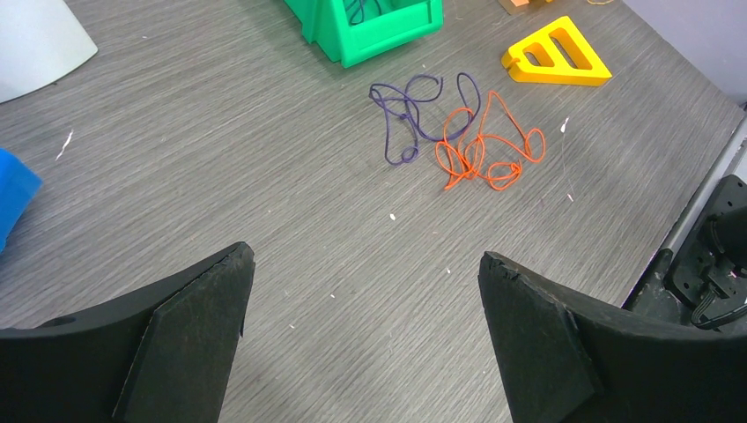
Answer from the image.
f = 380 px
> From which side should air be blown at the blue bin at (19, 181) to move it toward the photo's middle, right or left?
Left
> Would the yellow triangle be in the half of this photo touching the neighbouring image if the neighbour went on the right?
Yes
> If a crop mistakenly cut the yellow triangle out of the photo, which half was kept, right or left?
Left
